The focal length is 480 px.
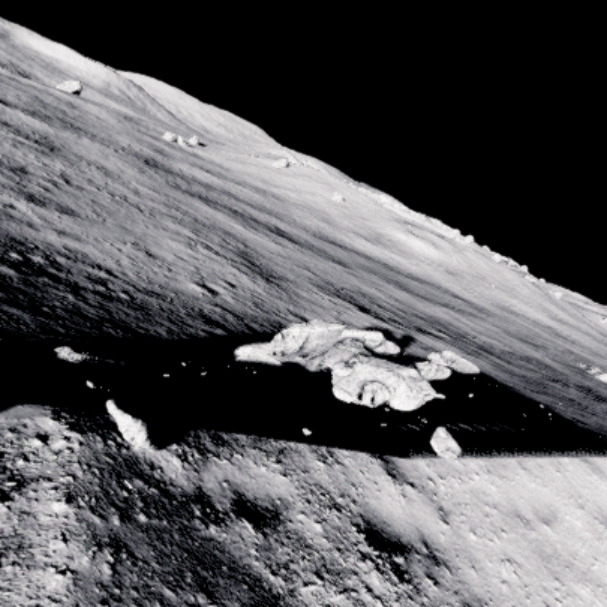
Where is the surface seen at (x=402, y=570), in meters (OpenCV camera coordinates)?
(0.89, 2.32, 4.46)

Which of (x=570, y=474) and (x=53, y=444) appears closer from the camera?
(x=53, y=444)

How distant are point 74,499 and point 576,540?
5.86 metres

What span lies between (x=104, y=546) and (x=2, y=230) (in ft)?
78.0

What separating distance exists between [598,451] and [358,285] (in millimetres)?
41233

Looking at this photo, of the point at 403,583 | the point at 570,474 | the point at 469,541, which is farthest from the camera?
the point at 570,474

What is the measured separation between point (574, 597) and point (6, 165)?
129 feet

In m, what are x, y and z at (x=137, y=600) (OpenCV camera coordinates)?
(-0.93, 1.66, 3.00)

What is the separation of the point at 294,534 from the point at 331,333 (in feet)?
15.3

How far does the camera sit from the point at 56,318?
49.9 feet

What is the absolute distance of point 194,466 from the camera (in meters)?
4.20

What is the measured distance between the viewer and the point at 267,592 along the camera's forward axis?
12.0 ft

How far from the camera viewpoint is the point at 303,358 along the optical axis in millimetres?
9133

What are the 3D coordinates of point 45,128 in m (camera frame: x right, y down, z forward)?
(-31.14, -21.55, 58.37)

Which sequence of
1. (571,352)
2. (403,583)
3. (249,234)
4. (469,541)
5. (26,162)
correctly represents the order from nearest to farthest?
(403,583) → (469,541) → (26,162) → (249,234) → (571,352)

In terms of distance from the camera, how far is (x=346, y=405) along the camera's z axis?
9.01 metres

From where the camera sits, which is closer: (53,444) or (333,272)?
(53,444)

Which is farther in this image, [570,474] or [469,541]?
[570,474]

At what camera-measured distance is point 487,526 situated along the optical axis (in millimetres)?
5583

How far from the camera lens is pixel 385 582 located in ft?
14.0

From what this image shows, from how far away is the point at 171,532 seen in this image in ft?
11.8

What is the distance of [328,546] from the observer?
4.26m

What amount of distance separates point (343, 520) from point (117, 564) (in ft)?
6.95
